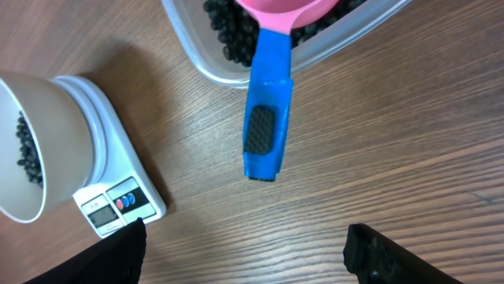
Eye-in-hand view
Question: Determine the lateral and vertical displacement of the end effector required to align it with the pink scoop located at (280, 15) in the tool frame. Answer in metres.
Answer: Shift 0.016 m right and 0.076 m up.

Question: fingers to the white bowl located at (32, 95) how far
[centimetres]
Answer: That's about 26.5 cm.

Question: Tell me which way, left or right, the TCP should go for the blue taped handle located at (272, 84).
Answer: I'm going with right.

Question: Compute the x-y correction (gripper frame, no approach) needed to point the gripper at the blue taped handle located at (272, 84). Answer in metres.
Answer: Shift 0.012 m right and 0.042 m up.

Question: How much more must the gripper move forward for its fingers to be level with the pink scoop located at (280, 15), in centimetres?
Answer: Something like 8.1 cm.

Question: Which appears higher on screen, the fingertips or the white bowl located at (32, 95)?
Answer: The white bowl located at (32, 95) is higher in the photo.

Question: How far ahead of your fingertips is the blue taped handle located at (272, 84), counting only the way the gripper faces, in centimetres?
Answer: 6.7 cm ahead.

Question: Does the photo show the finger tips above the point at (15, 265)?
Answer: Yes.

